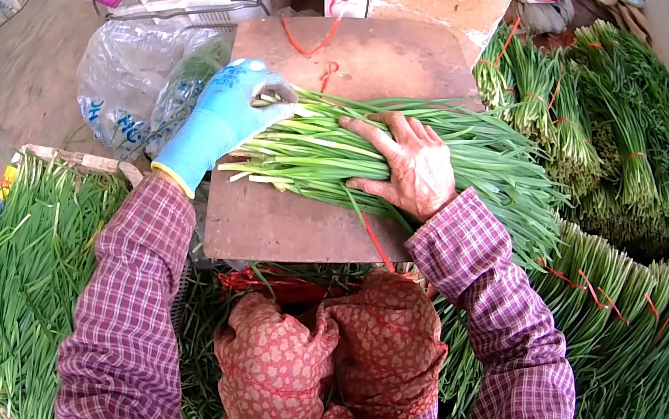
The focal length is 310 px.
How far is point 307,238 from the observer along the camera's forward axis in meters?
0.378

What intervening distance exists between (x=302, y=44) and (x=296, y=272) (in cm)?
47.4

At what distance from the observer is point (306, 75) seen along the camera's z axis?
44.2 cm

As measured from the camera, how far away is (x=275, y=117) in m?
0.299

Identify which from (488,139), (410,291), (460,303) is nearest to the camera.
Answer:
(460,303)

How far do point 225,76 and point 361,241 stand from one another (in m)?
0.246

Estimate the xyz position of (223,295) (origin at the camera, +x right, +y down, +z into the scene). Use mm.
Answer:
(-252, 204, 655)

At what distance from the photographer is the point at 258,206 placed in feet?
1.255

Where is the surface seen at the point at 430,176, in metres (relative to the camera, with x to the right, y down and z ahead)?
(0.106, -0.035, 0.321)

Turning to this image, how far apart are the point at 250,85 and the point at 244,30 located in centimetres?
30.1

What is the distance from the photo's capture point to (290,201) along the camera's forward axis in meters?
0.388

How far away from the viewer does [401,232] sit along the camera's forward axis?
0.383 metres

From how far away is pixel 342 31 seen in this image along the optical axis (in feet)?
1.563

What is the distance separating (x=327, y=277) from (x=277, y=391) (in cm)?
41.5

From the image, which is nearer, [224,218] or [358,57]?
[224,218]

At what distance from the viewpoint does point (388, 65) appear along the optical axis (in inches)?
18.07

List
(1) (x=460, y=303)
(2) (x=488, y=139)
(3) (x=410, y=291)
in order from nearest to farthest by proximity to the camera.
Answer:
1. (1) (x=460, y=303)
2. (2) (x=488, y=139)
3. (3) (x=410, y=291)

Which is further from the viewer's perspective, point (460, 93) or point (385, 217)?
point (460, 93)

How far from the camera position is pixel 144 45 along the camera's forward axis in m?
0.561

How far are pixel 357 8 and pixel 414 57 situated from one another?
174 millimetres

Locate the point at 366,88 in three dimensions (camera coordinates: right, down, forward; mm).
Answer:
(54, -184, 443)

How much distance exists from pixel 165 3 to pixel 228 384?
0.776m

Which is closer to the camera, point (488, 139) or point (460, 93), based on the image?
point (488, 139)
